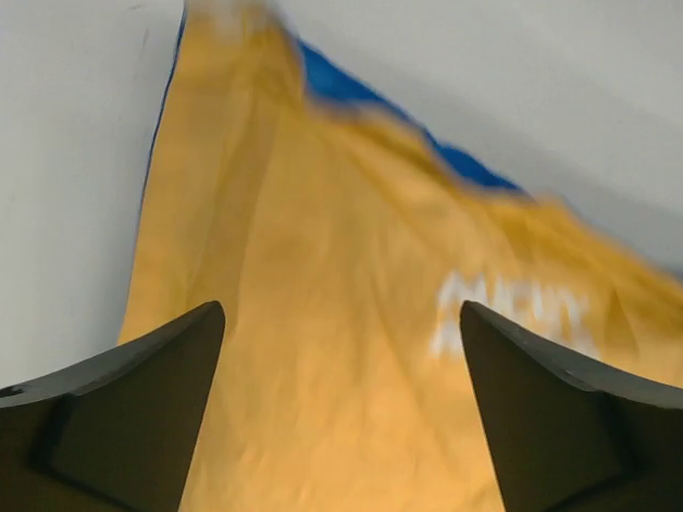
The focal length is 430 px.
Looking at the surface at x=90, y=113 and the surface at x=625, y=150, what sits nearer the lens is the surface at x=90, y=113.
Looking at the surface at x=647, y=54 and the surface at x=44, y=426, what sits nearer the lens is the surface at x=44, y=426.
The picture puts the surface at x=674, y=72 at a depth of 45.0 centimeters.
The camera's distance to the surface at x=650, y=49 comes out to 44.2 centimeters.
From the viewpoint of this photo, the surface at x=669, y=107 is 45.5 centimeters away.
